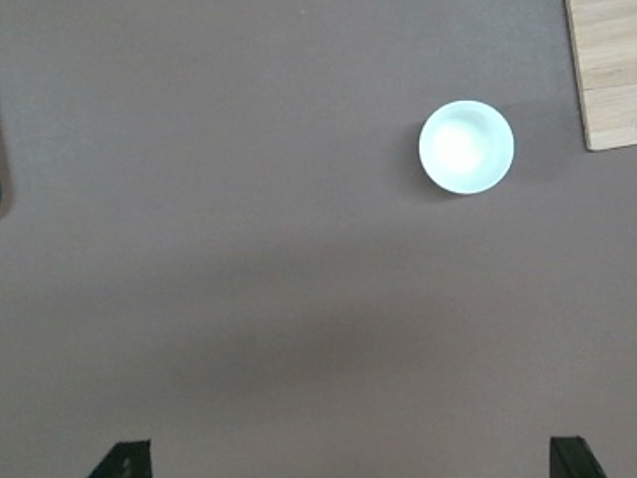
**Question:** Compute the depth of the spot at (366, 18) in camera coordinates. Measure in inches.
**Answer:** ~24.0 in.

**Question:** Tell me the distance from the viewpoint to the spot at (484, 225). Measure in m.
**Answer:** ~0.623 m.

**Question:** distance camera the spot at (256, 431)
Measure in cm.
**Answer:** ~69.3 cm.

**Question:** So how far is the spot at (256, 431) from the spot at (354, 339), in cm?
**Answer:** ~13.8 cm.

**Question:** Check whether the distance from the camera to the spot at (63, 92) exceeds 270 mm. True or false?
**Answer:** True.

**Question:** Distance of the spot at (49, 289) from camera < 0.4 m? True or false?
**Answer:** False.

